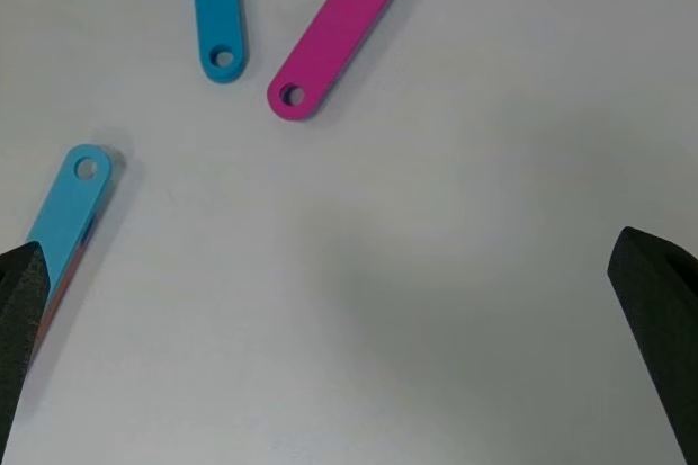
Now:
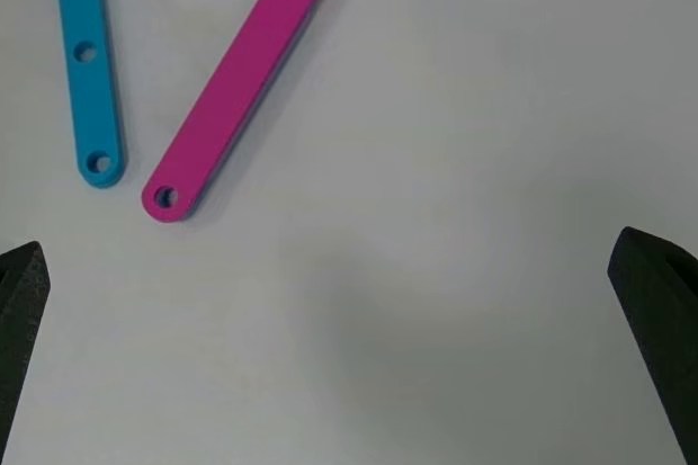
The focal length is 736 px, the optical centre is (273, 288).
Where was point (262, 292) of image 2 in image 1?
[381, 196]
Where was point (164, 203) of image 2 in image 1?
[288, 100]
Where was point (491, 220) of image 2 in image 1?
[616, 139]
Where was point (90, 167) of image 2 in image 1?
[212, 60]
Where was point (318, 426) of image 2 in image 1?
[430, 329]
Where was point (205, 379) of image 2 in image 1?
[320, 278]
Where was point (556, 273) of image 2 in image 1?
[678, 195]
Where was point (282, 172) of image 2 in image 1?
[406, 78]
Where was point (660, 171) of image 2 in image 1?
out of view
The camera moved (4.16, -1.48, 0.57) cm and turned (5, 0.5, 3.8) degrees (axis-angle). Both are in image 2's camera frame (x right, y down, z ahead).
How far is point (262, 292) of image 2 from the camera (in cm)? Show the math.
Same point in image 1: (381, 196)
Lens distortion: small
Corrected for the turn = (381, 196) rotated by (-5, -0.5, -3.8) degrees = (370, 254)
Parallax in x = 370 − 262 = 108 px
Pixels from centre = 370 − 273 = 97 px
Depth = (focal length × move right − pixels from centre × move ahead) ÷ parallax = (736 × 4.16 − 97 × 0.57) ÷ 108 = (3061.76 − 55.29) ÷ 108 = 3006.47 ÷ 108 = 27.8 cm
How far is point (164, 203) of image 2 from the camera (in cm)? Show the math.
Same point in image 1: (288, 100)
Lens distortion: small
Corrected for the turn = (288, 100) rotated by (-5, -0.5, -3.8) degrees = (271, 167)
Parallax in x = 271 − 164 = 107 px
Pixels from centre = 271 − 273 = -2 px
Depth = (focal length × move right − pixels from centre × move ahead) ÷ parallax = (736 × 4.16 − (-2) × 0.57) ÷ 107 = (3061.76 − (-1.14)) ÷ 107 = 3062.9 ÷ 107 = 28.6 cm
